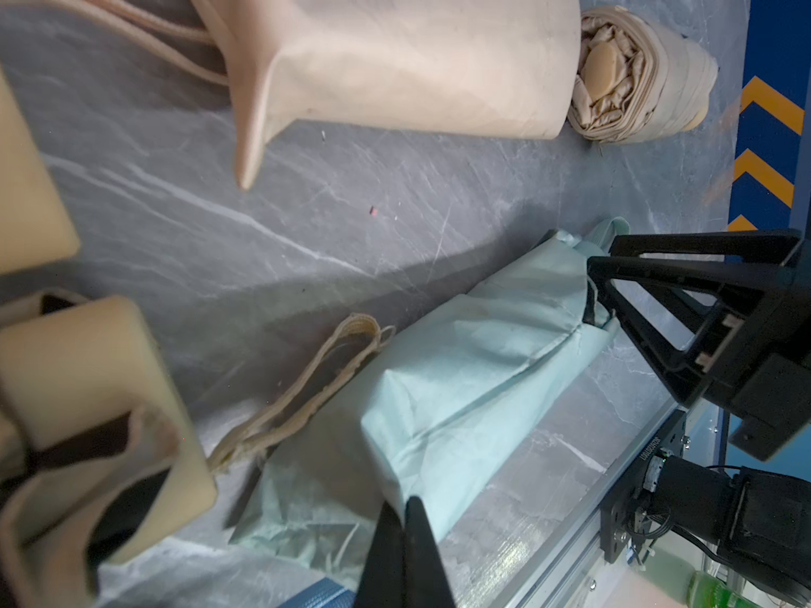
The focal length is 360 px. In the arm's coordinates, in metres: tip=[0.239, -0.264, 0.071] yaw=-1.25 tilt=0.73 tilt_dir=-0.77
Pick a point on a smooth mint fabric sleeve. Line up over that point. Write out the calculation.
Smooth mint fabric sleeve: at (432, 416)
Spot straight below the gripper: (313, 433)
Offset right in the image ≈ 0.022 m
Offset up in the image ≈ 0.016 m
Image right, in the arm's axes = (cos(yaw), sin(yaw)) = (cos(-1.25), sin(-1.25)) = (0.315, -0.949)
Image up, in the arm's axes = (-sin(yaw), cos(yaw)) = (0.949, 0.315)
Move = offset right × image right + offset up × image up = 0.022 × (0.315, -0.949) + 0.016 × (0.949, 0.315) = (0.022, -0.016) m
Target = tip + move = (0.239, -0.264) + (0.022, -0.016) = (0.261, -0.280) m
Length of the move = √(0.022² + (-0.016)²) = 0.027 m
Lined up before moving (within 0.02 m)? 0.027 ≥ 0.02, so no
